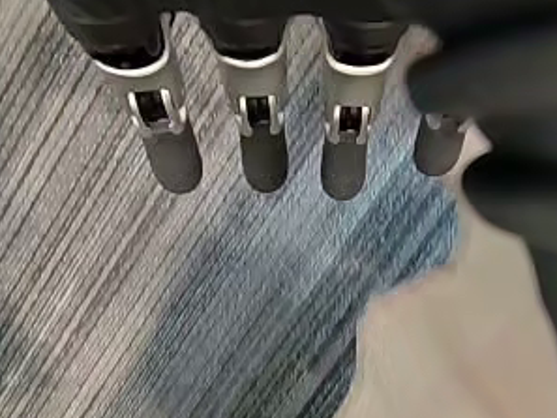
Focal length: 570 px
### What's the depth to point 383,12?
Roughly 98 mm.

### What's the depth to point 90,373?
Roughly 486 mm.

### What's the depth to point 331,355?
Roughly 490 mm.

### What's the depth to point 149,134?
Roughly 157 mm.

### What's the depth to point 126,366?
Roughly 486 mm.

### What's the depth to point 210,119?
Roughly 455 mm.

